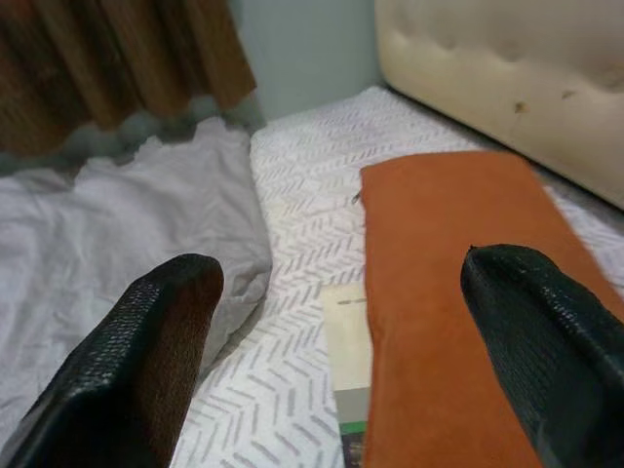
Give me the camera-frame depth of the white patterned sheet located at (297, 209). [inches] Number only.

26.8

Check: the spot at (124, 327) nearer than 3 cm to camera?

No.

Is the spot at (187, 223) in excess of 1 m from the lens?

No.

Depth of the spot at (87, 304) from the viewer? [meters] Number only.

0.564

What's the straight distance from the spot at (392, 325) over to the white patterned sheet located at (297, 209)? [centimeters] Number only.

37.6

